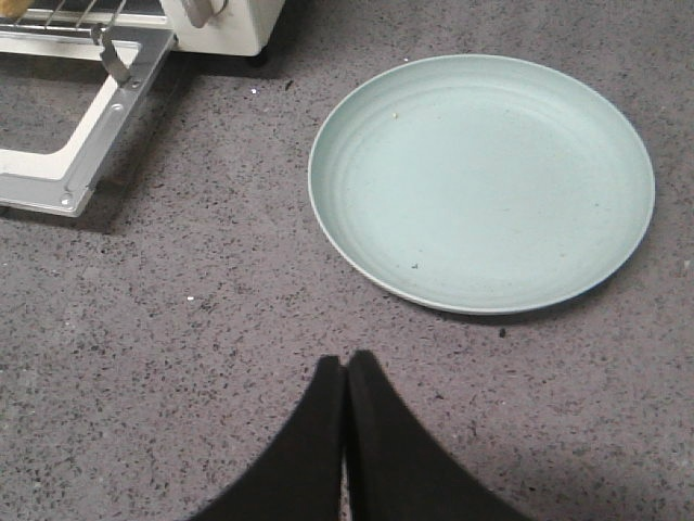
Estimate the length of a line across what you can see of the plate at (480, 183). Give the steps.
Physical span: about 20.0 cm
Edge pixels: (309, 184), (654, 184)
Apparent span = 654 - 309 = 345 px
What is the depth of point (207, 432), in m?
0.273
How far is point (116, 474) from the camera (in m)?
0.265
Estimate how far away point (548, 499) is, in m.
0.244
